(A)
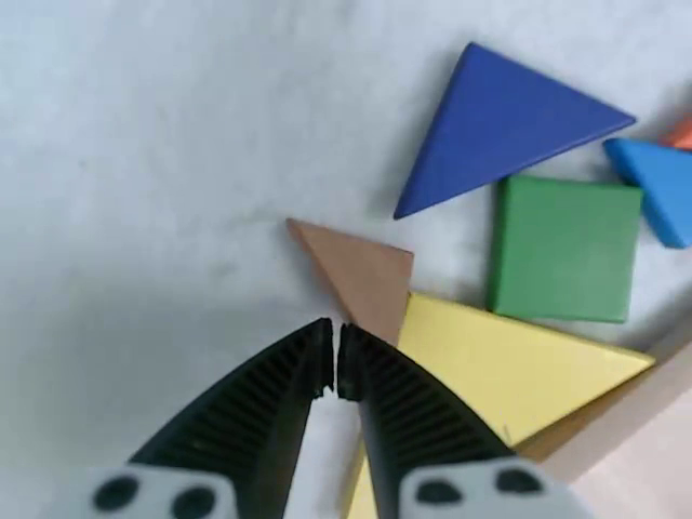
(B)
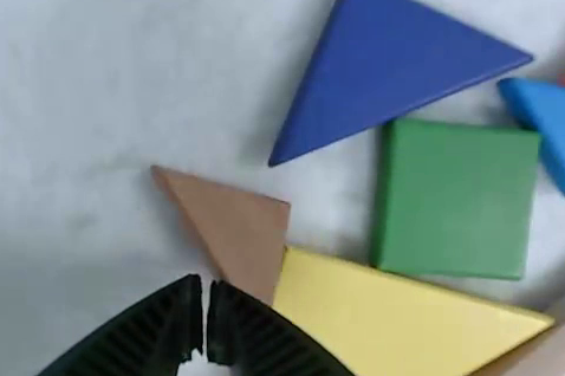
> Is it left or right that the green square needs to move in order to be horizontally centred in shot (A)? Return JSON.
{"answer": "left"}
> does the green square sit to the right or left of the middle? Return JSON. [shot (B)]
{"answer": "right"}
